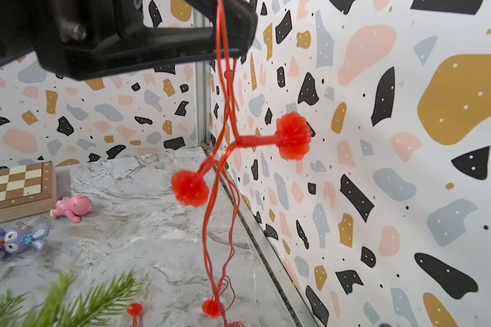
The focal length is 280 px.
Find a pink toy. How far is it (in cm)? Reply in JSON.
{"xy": [72, 208], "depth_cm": 49.0}
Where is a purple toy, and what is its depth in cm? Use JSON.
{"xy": [9, 241], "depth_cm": 41.7}
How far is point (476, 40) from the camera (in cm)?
18.7
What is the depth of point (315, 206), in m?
0.382
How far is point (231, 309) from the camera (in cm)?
39.9
